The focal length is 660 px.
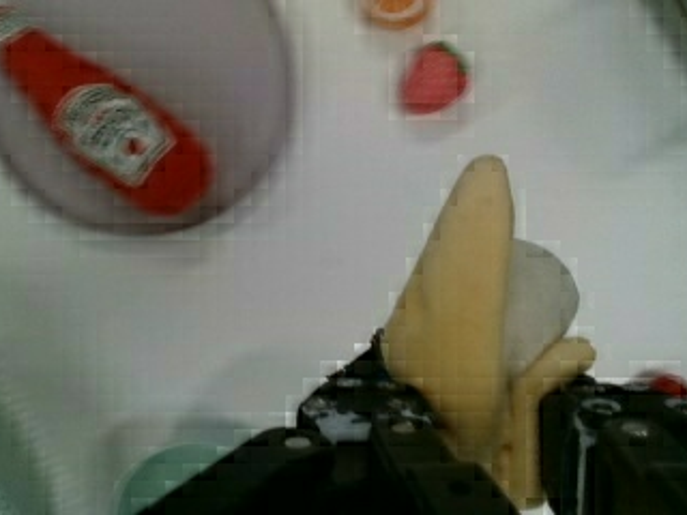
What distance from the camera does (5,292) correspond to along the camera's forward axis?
0.514 metres

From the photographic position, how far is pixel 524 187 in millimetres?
530

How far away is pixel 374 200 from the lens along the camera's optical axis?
0.525 metres

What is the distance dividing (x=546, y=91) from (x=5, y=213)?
435 millimetres

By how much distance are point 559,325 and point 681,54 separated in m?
0.467

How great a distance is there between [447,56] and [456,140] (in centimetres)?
6.5

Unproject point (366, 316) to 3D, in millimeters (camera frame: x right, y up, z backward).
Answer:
(18, -47, -534)

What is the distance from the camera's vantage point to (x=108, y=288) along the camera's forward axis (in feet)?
1.701

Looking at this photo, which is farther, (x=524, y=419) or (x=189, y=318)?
(x=189, y=318)

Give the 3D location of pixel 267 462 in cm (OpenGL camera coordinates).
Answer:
(-1.1, -3.1, -9.9)

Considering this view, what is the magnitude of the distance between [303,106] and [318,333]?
0.181 meters

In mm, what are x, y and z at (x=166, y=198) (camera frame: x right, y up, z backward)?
(-134, 45, -496)

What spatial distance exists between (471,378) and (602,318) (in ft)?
1.423

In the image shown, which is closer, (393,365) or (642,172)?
(393,365)

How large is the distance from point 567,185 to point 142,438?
1.296ft

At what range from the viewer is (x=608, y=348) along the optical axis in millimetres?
545

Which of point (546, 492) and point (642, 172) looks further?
point (642, 172)

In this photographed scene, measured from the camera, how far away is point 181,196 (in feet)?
1.639

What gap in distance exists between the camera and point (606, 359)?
54.6cm

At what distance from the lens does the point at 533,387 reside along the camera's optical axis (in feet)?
0.501

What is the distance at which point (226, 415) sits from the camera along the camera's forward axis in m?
0.533
